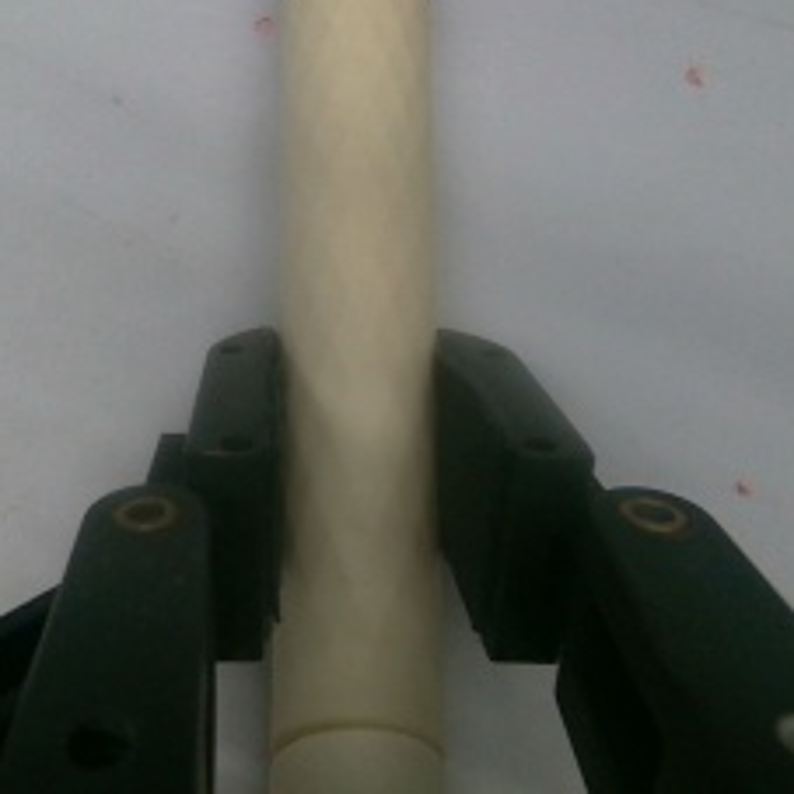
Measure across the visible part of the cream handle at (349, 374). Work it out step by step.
True size ≈ 1.7 cm
Opposite edges: (288, 374), (431, 374)
Size in pixels = 431 - 288 = 143 px
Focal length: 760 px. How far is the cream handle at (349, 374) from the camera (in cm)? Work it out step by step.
Depth = focal length * true size / size in pixels = 760 * 1.7 / 143 = 9.0 cm
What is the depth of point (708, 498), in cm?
11.2
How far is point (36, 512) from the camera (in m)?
0.11
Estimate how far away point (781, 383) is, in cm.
11.8
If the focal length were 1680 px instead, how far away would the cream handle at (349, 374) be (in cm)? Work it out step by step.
Depth = focal length * true size / size in pixels = 1680 * 1.7 / 143 = 20.0 cm
